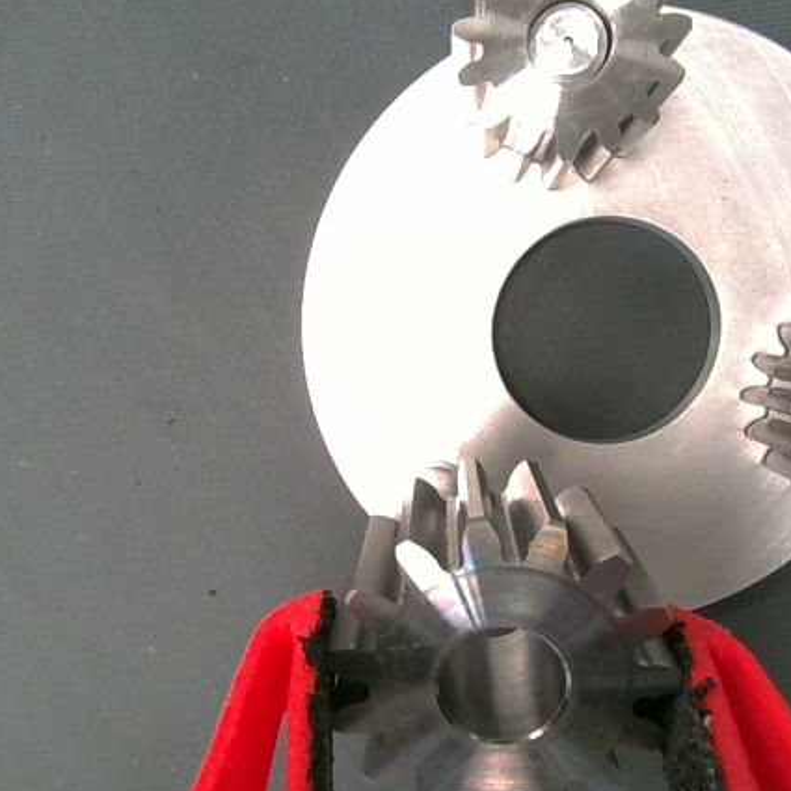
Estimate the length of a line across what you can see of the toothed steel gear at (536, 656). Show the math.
Actual size: about 3.8 cm
Edge pixels: (349, 601), (667, 695)
Size in the image = sqrt((667 - 349)^2 + (695 - 601)^2) = 332 px
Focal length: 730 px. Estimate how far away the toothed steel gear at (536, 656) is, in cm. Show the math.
Depth = focal length * actual size / size in the image = 730 * 3.8 / 332 = 8.4 cm
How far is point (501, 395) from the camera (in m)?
0.16
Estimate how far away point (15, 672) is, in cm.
18.8
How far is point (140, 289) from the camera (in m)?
0.17
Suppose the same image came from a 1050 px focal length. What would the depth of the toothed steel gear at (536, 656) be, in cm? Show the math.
Depth = focal length * actual size / size in the image = 1050 * 3.8 / 332 = 12.0 cm
